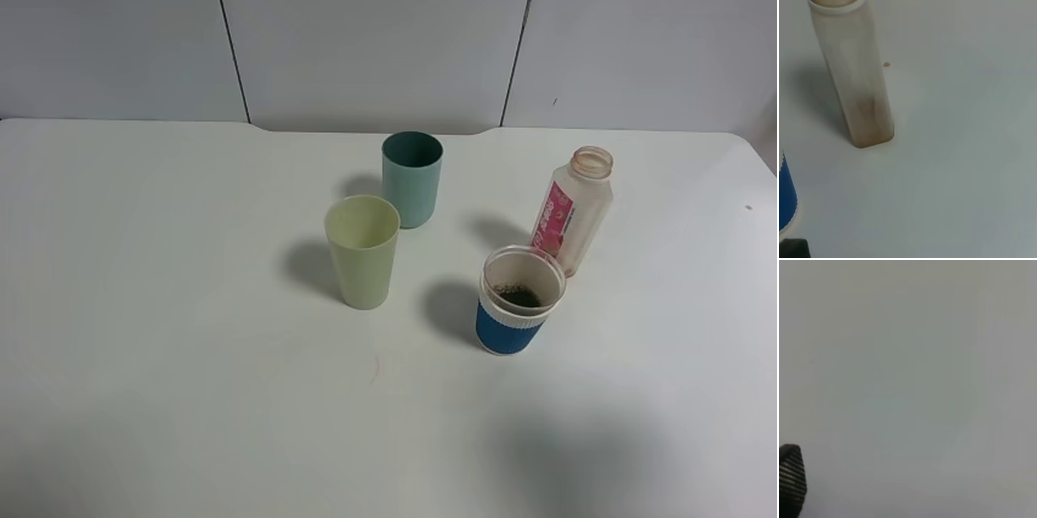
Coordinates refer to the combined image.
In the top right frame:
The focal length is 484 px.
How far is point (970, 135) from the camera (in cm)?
45.8
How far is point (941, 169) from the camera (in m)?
0.433
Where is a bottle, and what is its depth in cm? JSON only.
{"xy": [848, 56], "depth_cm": 36.1}
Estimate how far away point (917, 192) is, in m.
0.417
